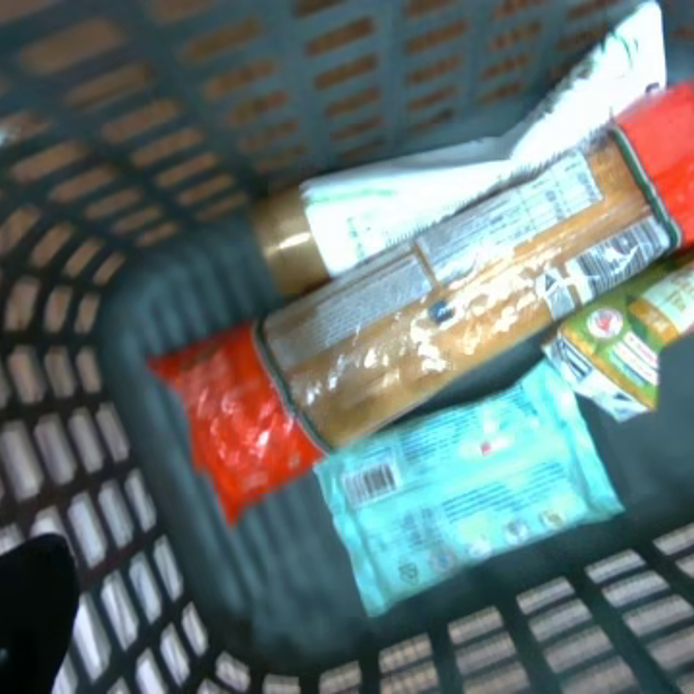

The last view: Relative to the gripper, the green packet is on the right.
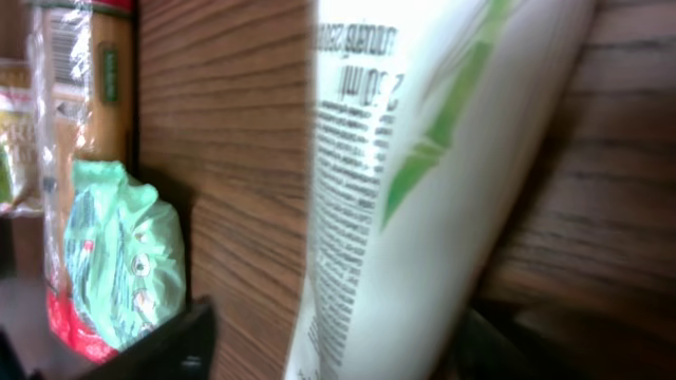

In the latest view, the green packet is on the left.
